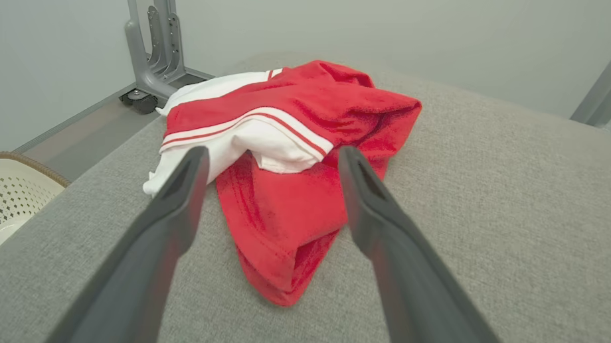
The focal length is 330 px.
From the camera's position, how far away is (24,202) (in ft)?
1.67

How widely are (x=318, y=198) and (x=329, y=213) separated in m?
0.01

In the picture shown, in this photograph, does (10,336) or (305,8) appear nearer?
(10,336)

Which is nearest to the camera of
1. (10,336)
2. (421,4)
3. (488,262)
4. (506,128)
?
(10,336)

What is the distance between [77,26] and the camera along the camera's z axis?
0.59 metres

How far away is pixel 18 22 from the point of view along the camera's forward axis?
1.583ft

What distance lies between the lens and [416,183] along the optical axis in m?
0.27

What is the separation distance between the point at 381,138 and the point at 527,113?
24.3cm

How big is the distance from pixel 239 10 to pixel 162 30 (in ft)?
0.72

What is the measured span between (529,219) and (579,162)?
122 millimetres

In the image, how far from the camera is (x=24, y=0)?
1.561ft

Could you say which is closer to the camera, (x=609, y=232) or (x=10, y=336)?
(x=10, y=336)

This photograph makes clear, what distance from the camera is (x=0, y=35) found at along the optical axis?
464mm

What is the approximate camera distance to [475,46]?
64.9 cm

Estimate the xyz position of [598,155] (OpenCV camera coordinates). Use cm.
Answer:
(28.9, -1.6, 34.4)

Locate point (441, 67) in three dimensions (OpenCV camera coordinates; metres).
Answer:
(0.282, -0.218, 0.693)

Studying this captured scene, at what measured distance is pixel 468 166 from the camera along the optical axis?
0.951ft

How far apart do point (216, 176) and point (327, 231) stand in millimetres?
86

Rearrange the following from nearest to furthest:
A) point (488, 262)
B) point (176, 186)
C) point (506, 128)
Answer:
point (176, 186) < point (488, 262) < point (506, 128)

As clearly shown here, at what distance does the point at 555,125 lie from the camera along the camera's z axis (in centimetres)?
38.7

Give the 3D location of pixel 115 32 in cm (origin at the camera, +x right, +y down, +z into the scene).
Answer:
(-45.2, -33.3, 69.3)

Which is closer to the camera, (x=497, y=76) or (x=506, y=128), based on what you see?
(x=506, y=128)

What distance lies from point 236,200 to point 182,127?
8.1 centimetres
